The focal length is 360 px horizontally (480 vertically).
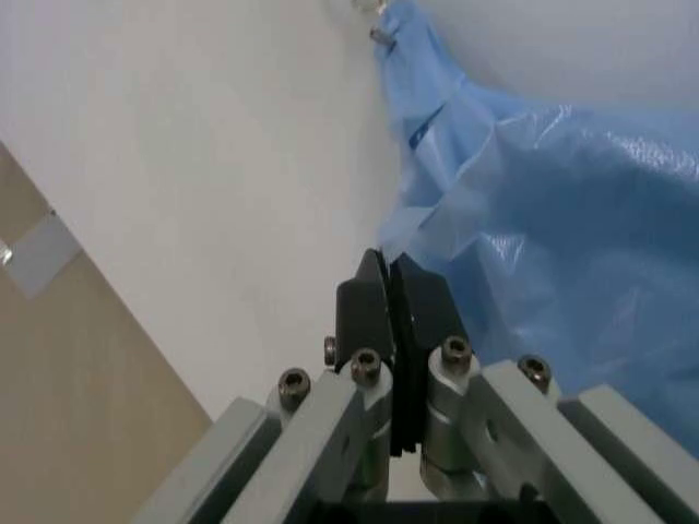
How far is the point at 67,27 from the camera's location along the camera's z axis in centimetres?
38.7

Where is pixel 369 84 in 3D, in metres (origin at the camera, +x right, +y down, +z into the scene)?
(0.014, -0.086, 0.223)

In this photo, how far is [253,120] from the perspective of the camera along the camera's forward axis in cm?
29.5

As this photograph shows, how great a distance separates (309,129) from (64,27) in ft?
1.10

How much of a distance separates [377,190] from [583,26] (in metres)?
0.14

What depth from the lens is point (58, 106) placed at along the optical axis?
1.599 ft

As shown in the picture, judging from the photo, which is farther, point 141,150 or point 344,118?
point 141,150

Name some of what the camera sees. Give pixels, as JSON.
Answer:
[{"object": "garbage bag", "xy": [421, 227]}]

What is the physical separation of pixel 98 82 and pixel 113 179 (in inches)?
4.98

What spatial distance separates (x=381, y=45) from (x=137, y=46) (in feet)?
0.91

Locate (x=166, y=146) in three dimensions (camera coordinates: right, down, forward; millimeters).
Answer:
(-199, -98, 387)

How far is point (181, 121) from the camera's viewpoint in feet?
1.15

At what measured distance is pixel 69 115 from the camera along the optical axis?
1.578ft

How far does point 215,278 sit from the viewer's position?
46.1 centimetres

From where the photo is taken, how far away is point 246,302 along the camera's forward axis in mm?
444

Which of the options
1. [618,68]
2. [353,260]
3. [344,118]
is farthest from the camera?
[353,260]

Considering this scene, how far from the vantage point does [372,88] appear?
224 mm

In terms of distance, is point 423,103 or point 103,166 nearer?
point 423,103
